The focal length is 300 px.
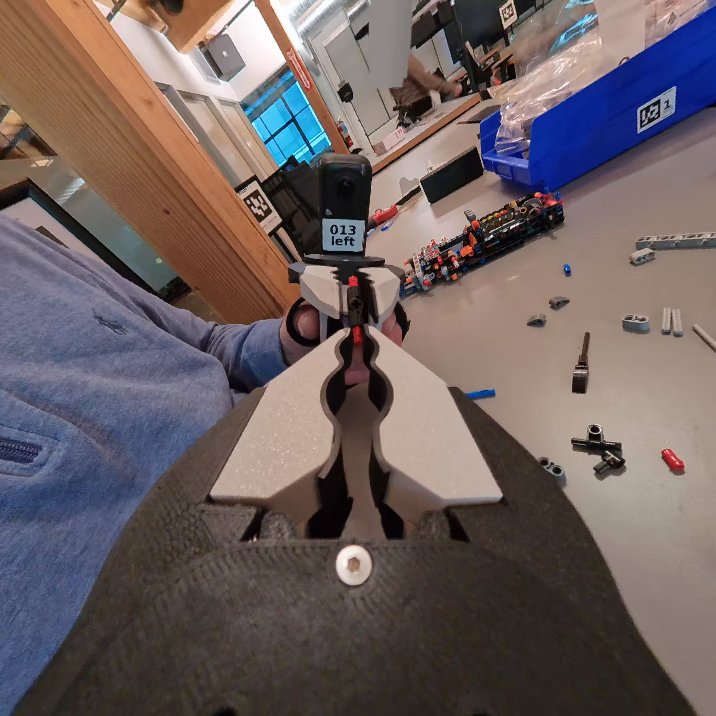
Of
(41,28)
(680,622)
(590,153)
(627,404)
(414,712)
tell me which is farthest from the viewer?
(41,28)

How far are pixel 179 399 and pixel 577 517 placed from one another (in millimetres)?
295

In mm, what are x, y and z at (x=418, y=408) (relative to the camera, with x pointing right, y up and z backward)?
(18, -15, -86)

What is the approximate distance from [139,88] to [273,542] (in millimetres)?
829

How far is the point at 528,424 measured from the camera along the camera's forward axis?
21.6cm

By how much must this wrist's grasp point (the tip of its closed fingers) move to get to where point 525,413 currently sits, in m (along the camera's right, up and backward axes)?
(0.124, -0.056, -0.071)

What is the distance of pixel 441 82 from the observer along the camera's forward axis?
89.17 inches

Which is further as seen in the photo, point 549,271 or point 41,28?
point 41,28

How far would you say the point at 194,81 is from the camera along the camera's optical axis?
157.13 inches

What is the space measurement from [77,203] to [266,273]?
4025mm

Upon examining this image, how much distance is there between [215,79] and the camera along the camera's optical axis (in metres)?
4.650

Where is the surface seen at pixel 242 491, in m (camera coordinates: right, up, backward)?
(-0.025, -0.029, -0.064)

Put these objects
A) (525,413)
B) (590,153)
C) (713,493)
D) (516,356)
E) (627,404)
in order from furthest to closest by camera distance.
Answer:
(590,153) > (516,356) > (525,413) > (627,404) > (713,493)

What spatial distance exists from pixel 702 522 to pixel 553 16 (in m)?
0.501

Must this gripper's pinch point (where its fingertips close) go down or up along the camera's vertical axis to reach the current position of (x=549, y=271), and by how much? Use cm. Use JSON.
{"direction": "up", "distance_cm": 7.7}

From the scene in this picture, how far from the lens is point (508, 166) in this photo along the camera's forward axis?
0.470 m

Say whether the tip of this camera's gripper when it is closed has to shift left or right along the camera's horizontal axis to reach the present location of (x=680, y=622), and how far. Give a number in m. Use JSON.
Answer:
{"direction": "right", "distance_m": 0.133}

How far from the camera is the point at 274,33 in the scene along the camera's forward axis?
3781 mm

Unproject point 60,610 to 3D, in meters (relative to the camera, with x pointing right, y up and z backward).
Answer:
(-0.156, -0.132, -0.158)

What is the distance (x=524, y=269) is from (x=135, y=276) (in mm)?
730

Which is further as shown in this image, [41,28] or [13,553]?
[41,28]

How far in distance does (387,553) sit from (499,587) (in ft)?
0.058

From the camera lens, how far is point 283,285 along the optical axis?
0.754 metres

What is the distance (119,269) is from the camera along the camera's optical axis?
0.630m

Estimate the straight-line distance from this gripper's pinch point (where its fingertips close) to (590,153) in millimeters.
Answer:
476

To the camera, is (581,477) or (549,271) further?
(549,271)

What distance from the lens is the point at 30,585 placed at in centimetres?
15.5
